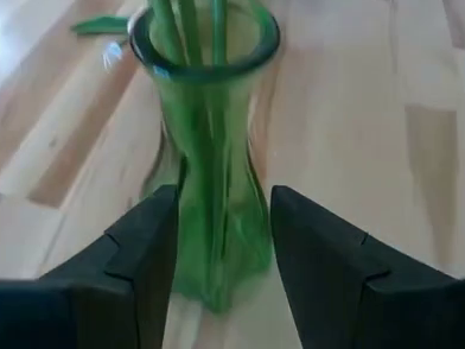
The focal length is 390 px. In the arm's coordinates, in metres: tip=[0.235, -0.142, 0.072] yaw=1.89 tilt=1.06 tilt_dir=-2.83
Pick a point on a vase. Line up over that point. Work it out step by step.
Vase: pixel (210, 271)
Going straight down, the gripper lands at: (215, 299)
Offset right in the picture ~ -0.002 m
Offset up in the picture ~ 0.009 m
Picture right, in the arm's axes = (cos(yaw), sin(yaw)) = (cos(1.89), sin(1.89)) = (-0.314, 0.949)
Picture up, in the arm's axes = (-sin(yaw), cos(yaw)) = (-0.949, -0.314)
Move = offset right * picture right + offset up * picture up = -0.002 * (-0.314, 0.949) + 0.009 * (-0.949, -0.314) = (-0.008, -0.005) m
Goal = tip + move = (0.235, -0.142) + (-0.008, -0.005) = (0.227, -0.147) m
Distance to move = sqrt((-0.008)**2 + (-0.005)**2) = 0.009 m
Lined up before moving (within 0.02 m)? 0.009 < 0.02, so yes
